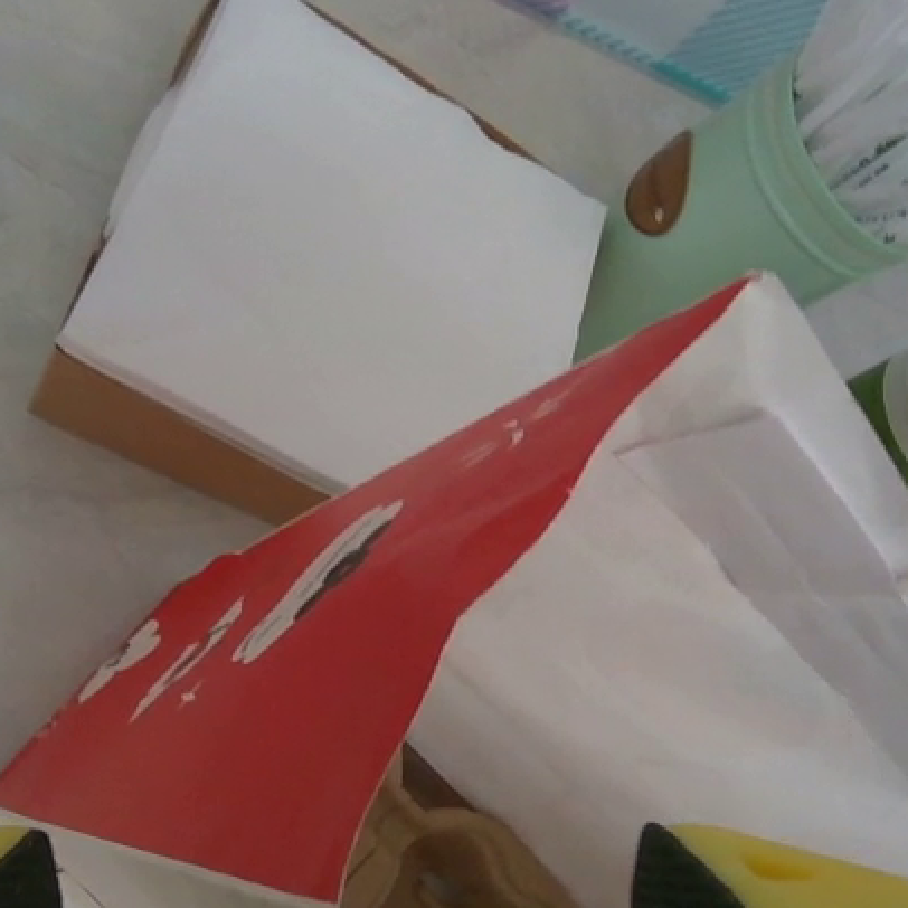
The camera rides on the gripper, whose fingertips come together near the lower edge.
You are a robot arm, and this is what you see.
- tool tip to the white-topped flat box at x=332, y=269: 29.0 centimeters.
